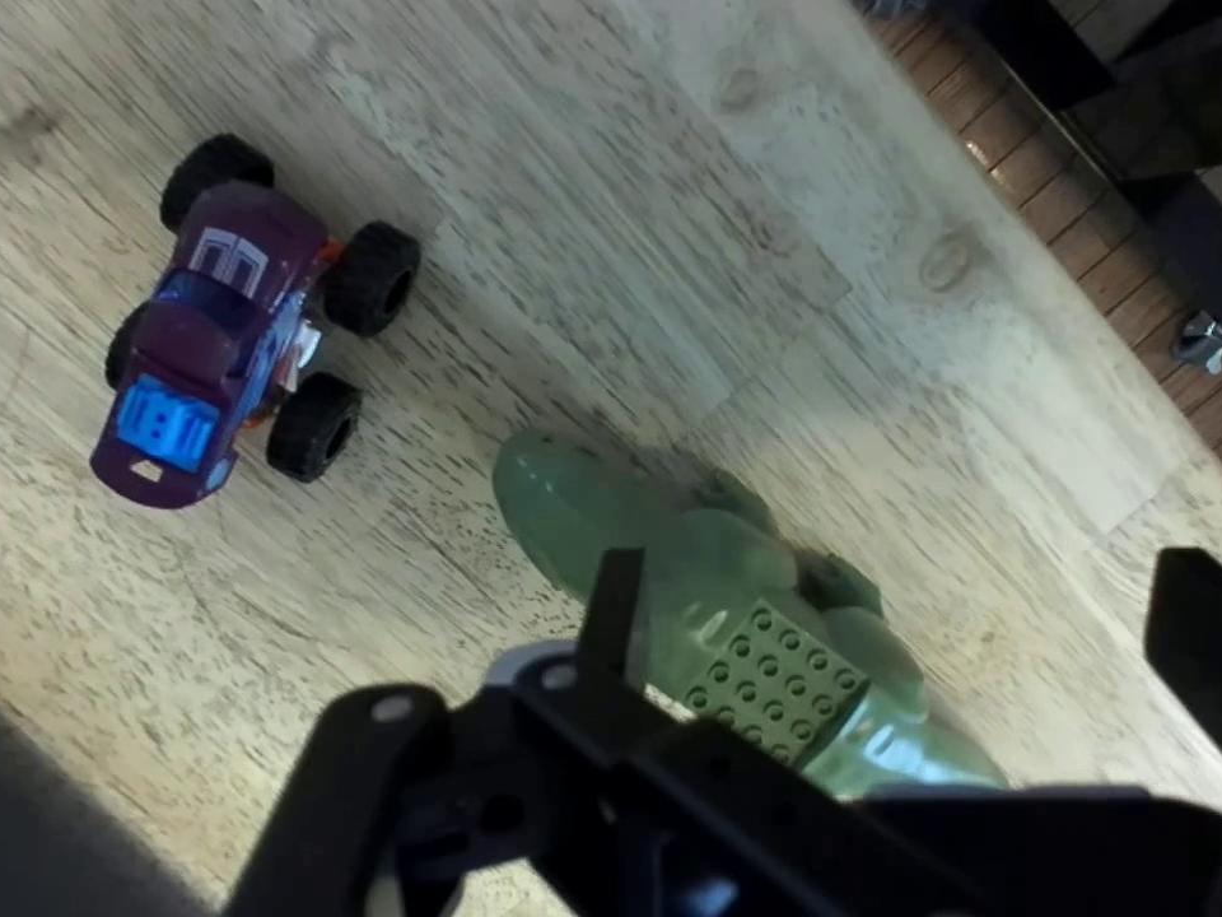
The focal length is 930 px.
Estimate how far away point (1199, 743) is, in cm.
27.1
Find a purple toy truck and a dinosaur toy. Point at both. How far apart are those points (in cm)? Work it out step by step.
Purple toy truck: at (206, 333), depth ≈ 19.6 cm
Dinosaur toy: at (722, 567), depth ≈ 20.8 cm
Offset in the image plane ≈ 11.9 cm
Depth offset = 20.8 - 19.6 = 1.2 cm
Total distance = sqrt(offset in the image plane^2 + depth offset^2) = sqrt(11.9^2 + 1.2^2) = 12.0 cm
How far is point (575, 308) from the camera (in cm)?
24.2
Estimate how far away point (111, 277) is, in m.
0.241
